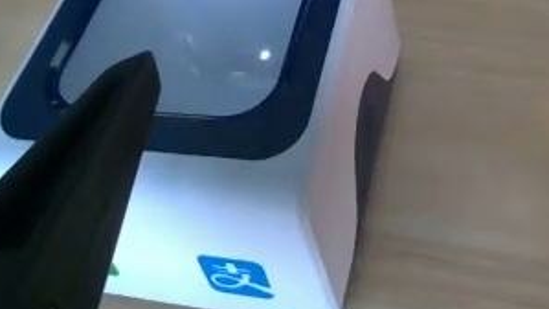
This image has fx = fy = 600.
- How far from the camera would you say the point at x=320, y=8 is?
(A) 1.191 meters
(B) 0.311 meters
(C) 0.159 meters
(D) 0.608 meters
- (C) 0.159 meters
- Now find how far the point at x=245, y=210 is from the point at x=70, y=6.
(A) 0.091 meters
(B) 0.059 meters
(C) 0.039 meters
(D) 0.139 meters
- (A) 0.091 meters
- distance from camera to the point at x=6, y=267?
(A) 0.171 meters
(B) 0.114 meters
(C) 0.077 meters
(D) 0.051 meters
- (C) 0.077 meters
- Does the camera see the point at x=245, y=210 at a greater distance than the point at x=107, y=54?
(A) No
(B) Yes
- (A) No
